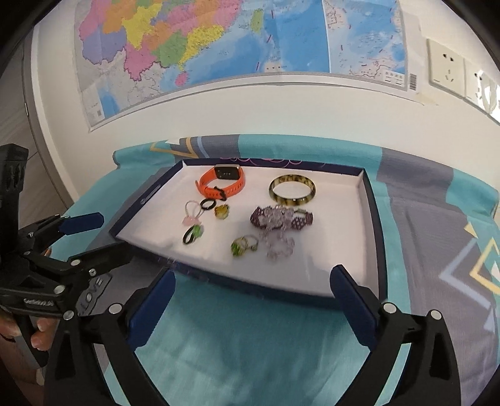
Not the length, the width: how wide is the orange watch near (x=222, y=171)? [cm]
6.7 centimetres
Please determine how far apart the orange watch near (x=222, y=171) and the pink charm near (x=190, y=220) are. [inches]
3.8 inches
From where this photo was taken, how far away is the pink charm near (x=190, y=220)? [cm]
23.1 centimetres
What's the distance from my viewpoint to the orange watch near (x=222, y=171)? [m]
0.283 metres
